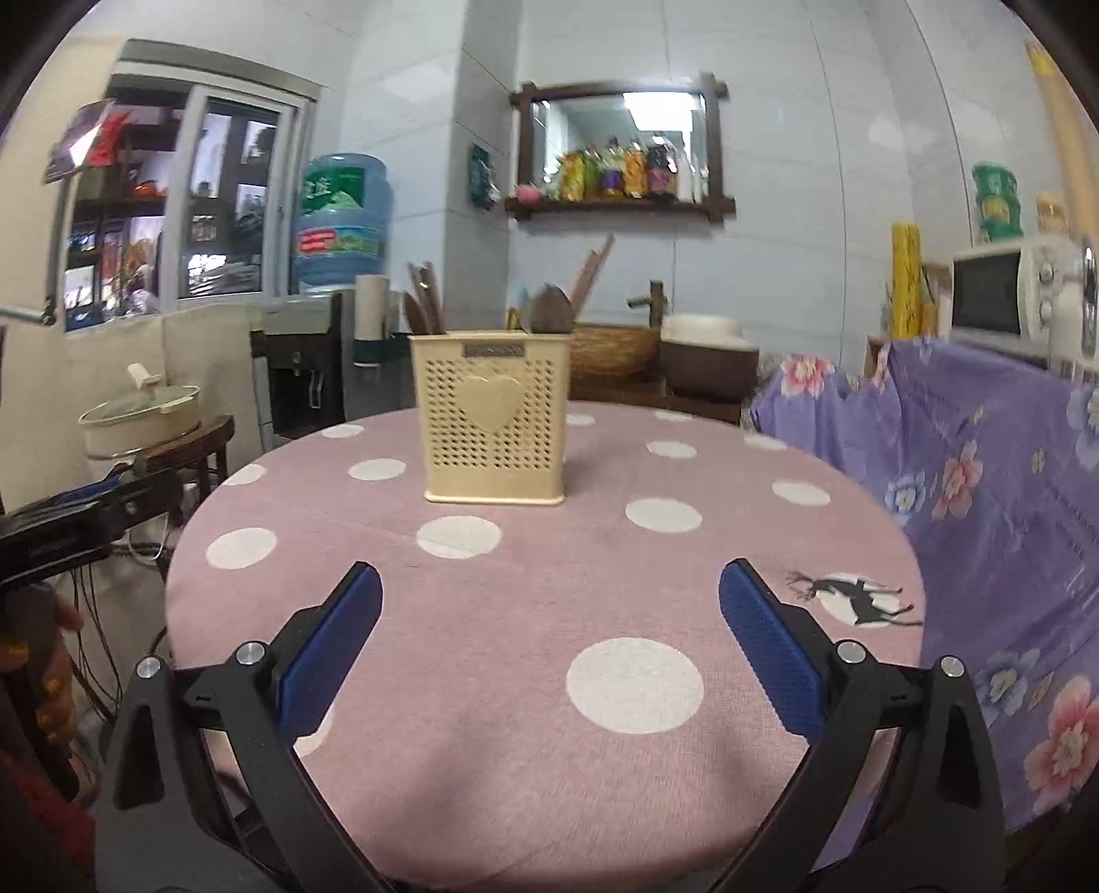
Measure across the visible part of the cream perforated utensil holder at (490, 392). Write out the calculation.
True size ≈ 13.0 cm
Edge pixels: (419, 416), (564, 418)
Size in the image = √((564 - 419)² + (418 - 416)²) = 145 px
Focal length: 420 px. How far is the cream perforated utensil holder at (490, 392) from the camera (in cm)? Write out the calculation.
Distance = focal length · true size / size in the image = 420 · 13.0 / 145 = 37.7 cm
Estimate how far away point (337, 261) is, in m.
0.960
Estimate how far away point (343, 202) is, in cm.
89.8
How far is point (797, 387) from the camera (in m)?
0.804
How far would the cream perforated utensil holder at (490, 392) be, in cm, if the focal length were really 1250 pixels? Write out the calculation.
Distance = focal length · true size / size in the image = 1250 · 13.0 / 145 = 112.1 cm
